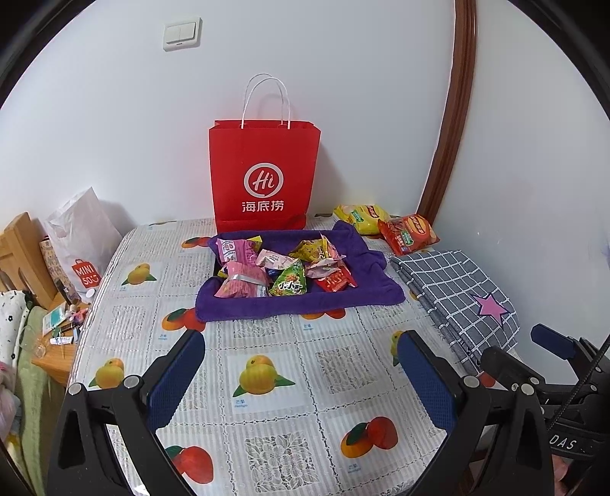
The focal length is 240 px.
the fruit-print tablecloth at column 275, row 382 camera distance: 12 in
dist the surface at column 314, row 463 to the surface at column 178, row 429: 7 in
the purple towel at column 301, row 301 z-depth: 15 in
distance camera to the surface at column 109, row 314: 13 in
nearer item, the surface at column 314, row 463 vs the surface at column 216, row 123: the surface at column 314, row 463
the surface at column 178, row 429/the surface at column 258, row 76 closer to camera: the surface at column 178, row 429
